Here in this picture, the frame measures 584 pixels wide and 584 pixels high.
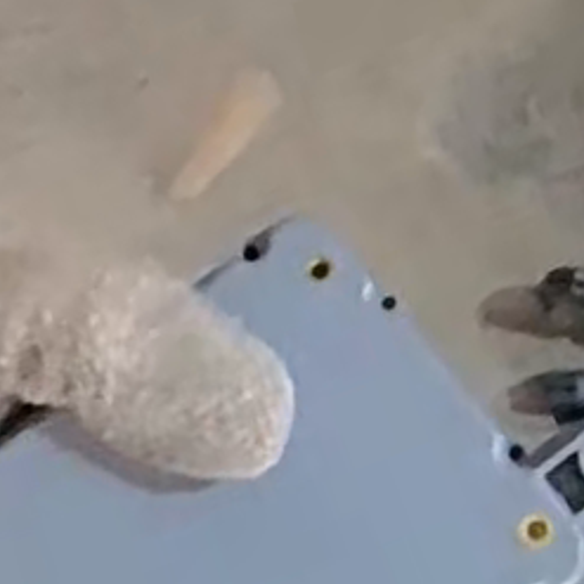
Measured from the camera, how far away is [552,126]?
2.916 ft

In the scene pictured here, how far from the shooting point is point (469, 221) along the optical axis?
861mm

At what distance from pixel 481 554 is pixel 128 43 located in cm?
65.7

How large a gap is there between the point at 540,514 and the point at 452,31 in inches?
26.14

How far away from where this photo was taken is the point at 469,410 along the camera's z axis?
278 millimetres

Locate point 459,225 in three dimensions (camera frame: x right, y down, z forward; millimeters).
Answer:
(94, -37, 861)

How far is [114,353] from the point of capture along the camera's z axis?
0.254m

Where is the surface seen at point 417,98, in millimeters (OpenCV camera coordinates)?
(73, -114, 895)

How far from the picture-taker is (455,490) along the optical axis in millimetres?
274

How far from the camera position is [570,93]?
899 mm

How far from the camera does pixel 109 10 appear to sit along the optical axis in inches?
35.15

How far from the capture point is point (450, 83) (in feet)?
2.946

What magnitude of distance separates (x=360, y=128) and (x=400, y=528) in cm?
62.6

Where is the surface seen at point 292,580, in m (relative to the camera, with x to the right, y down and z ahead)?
(0.000, 0.052, 0.273)

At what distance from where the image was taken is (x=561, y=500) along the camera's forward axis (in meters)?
0.275
